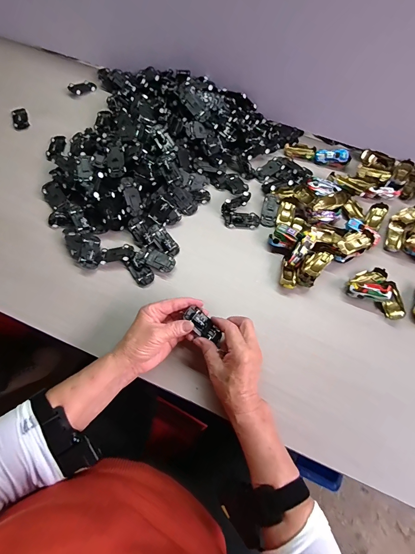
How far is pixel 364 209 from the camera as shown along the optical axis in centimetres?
56.5

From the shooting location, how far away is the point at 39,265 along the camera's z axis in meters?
0.509

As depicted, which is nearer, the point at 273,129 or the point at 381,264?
the point at 381,264

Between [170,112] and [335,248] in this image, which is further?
[170,112]

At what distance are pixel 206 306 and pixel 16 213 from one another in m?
0.386

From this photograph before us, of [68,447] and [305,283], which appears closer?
[68,447]

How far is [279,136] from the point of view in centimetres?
63.4

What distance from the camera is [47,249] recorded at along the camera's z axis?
1.704 feet

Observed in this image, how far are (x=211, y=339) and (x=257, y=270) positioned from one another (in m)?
0.154

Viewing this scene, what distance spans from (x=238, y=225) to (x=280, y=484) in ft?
1.288

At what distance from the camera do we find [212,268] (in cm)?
52.1

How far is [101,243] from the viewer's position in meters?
0.516

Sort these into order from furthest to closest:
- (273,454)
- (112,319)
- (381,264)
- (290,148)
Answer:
1. (290,148)
2. (381,264)
3. (112,319)
4. (273,454)

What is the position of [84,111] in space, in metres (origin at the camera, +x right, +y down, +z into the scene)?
(-0.273, -0.366, 0.658)

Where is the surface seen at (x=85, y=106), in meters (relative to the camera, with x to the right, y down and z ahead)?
(-0.274, -0.384, 0.670)

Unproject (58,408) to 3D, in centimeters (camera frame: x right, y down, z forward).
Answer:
(-18.0, 15.8, 36.0)

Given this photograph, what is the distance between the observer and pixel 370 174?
0.593 m

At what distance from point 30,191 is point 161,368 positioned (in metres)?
0.408

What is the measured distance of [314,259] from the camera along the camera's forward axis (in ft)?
1.652

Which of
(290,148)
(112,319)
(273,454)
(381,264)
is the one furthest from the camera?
(290,148)

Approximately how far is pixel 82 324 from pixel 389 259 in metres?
0.543

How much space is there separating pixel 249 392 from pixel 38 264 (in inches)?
15.90

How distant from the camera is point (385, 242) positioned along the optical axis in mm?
541
